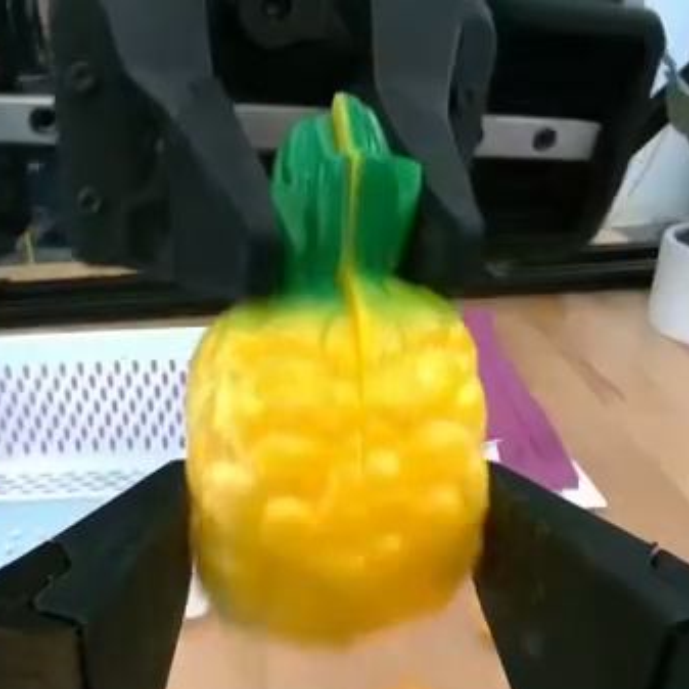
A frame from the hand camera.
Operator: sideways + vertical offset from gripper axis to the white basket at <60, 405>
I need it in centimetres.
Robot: left: 14.2 cm / down: 10.1 cm
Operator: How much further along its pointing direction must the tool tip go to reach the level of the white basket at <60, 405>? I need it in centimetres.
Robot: 27.7 cm
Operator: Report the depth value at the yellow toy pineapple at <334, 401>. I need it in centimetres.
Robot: 8.4 cm
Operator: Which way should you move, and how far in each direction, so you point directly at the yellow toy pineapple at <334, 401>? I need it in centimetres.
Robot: left: 0.2 cm / up: 2.4 cm
